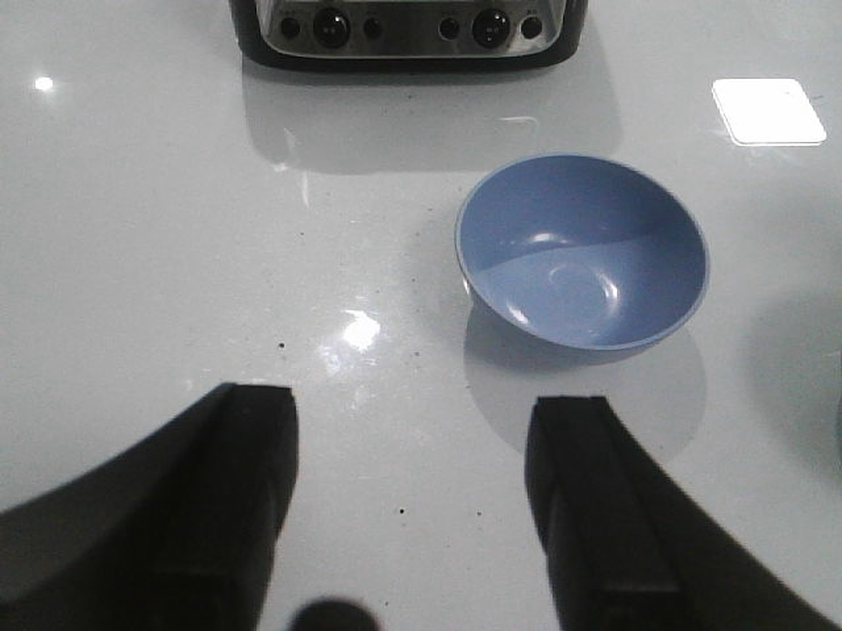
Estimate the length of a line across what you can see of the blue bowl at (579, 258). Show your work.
Real span ~ 13.2 cm
Opposite edges: (456, 235), (708, 271)
Span in pixels = sqrt((708 - 456)**2 + (271 - 235)**2) = 255 px
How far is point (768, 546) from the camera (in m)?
0.312
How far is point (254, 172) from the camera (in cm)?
44.9
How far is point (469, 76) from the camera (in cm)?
51.4
